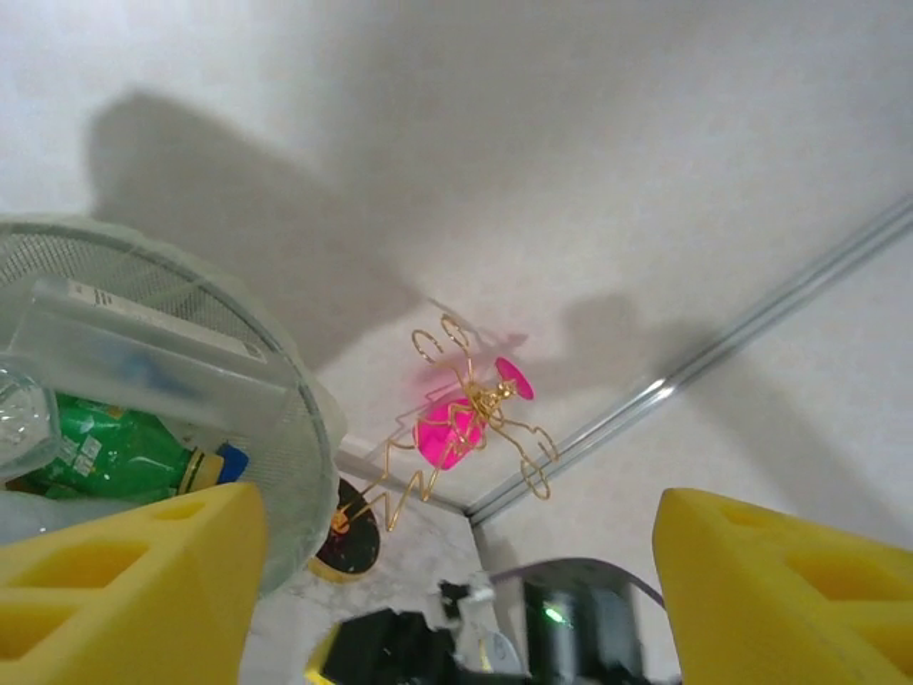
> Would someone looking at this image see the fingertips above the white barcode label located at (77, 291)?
No.
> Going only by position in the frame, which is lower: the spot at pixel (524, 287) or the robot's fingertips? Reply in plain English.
In the frame, the robot's fingertips appear lower than the spot at pixel (524, 287).
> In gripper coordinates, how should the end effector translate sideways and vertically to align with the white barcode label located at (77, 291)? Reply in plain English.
The gripper should go 0.23 metres left and 0.06 metres down.
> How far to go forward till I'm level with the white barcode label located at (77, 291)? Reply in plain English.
0.22 metres more.
